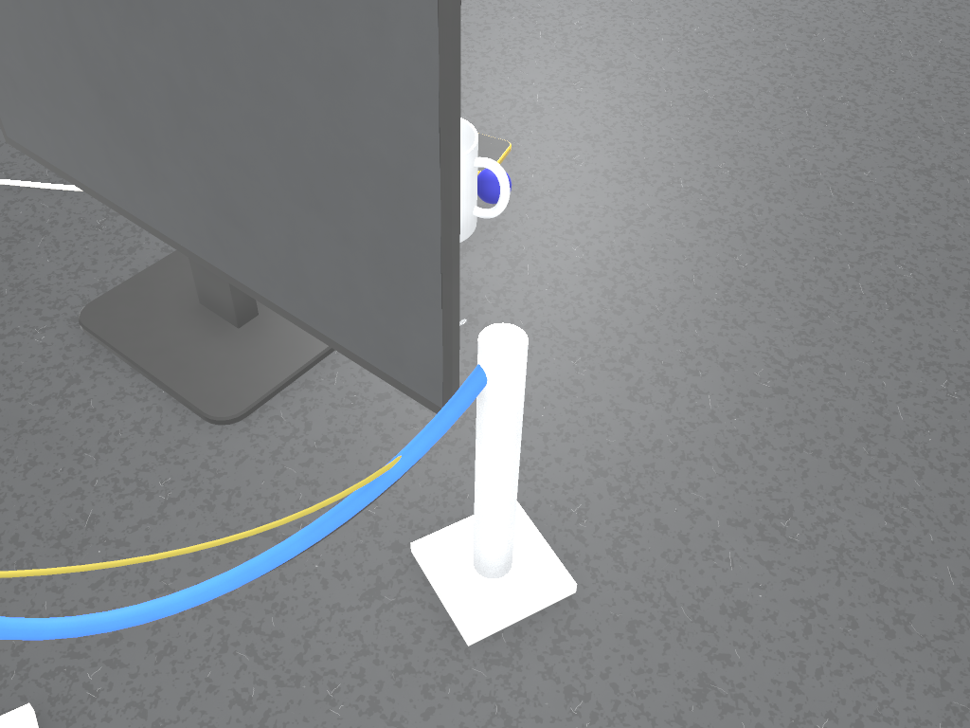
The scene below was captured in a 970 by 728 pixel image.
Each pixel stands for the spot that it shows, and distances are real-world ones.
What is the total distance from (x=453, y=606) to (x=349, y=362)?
27.9 centimetres

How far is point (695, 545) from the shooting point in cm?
77.2

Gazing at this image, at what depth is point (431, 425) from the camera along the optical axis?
59.4 cm

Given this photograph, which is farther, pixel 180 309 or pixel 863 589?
pixel 180 309

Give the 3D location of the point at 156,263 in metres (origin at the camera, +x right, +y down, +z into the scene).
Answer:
(-0.326, -0.099, 0.981)

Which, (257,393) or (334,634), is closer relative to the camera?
(334,634)

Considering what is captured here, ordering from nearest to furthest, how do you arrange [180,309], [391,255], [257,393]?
1. [391,255]
2. [257,393]
3. [180,309]

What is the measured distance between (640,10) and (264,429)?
0.898 metres

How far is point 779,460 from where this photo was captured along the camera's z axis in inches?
32.84

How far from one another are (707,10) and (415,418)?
2.865 feet

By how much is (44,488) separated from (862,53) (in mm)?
1146

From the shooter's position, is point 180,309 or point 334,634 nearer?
point 334,634

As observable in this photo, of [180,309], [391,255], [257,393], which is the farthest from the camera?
[180,309]

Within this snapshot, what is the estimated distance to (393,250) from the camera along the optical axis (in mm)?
670

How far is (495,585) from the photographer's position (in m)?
0.725

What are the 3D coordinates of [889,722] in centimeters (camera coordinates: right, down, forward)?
(27.6, 24.4, 67.3)

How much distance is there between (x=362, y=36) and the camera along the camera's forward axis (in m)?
0.570

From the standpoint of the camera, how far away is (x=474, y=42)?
1.337m

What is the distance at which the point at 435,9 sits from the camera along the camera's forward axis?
52.2cm

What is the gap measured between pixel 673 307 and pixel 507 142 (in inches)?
12.46

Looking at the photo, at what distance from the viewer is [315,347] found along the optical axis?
0.903 m

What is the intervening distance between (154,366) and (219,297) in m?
0.085

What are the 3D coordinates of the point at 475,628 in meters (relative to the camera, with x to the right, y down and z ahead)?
(-0.007, 0.188, 0.700)
